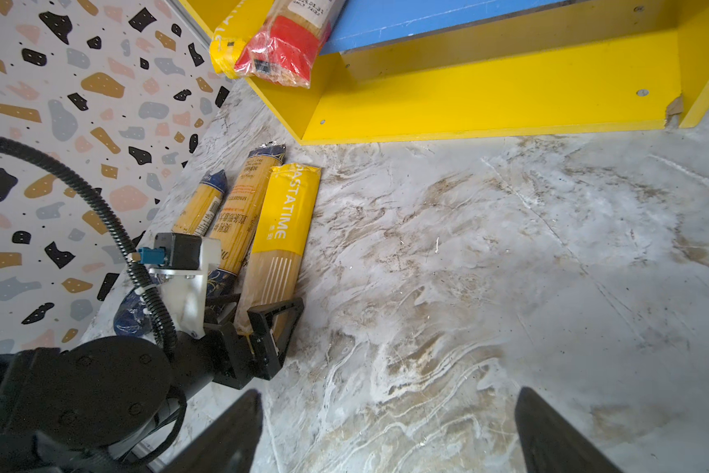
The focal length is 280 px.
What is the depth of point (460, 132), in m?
0.36
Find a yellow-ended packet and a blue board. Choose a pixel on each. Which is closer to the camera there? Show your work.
Yellow-ended packet: pixel (289, 201), depth ≈ 39.8 cm
Blue board: pixel (374, 21), depth ≈ 28.4 cm
Comparison: 28.4 < 39.8
Closer: blue board
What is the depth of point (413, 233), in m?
0.33
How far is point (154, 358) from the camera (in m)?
0.19
